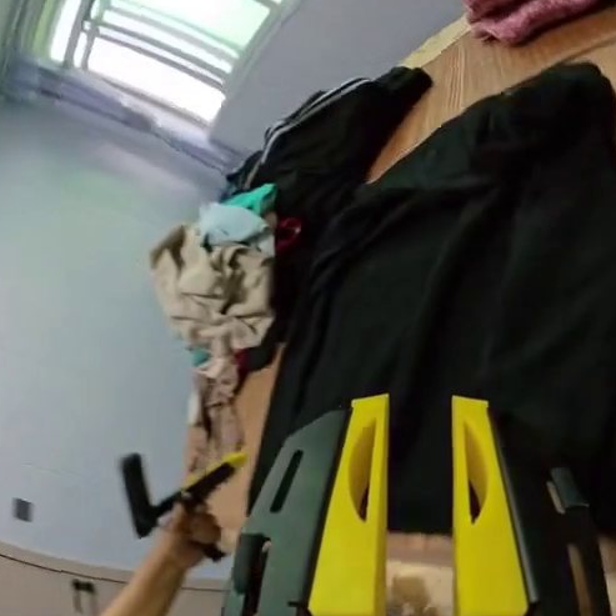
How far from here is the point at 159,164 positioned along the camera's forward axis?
3014mm

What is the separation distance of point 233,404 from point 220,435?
117 millimetres

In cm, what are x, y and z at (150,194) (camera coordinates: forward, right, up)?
(288.7, -133.4, 98.8)

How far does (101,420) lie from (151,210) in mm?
1635

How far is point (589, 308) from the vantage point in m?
0.24

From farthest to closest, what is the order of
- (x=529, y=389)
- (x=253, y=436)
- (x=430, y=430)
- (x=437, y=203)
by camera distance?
(x=253, y=436) → (x=437, y=203) → (x=430, y=430) → (x=529, y=389)

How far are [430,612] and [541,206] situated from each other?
1.564ft

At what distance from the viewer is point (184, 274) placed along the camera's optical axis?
1106 millimetres

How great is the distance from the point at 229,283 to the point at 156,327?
1.75m

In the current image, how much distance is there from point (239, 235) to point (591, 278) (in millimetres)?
853

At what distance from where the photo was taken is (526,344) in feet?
0.92

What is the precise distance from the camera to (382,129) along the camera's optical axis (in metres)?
0.99

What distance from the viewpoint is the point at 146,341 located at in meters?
2.41

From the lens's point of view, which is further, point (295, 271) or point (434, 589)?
point (295, 271)

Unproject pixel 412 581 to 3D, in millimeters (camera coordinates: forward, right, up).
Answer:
(283, 98, -289)

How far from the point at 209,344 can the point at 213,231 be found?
361mm

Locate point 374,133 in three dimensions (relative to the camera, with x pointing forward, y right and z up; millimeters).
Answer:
(982, 158, 514)

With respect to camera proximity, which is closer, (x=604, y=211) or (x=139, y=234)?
(x=604, y=211)

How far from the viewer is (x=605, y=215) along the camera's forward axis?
0.890 feet

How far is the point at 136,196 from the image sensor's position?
282.0cm

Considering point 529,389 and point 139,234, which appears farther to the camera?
point 139,234

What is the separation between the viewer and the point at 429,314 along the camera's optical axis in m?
0.43

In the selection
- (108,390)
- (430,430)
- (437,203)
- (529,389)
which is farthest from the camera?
(108,390)
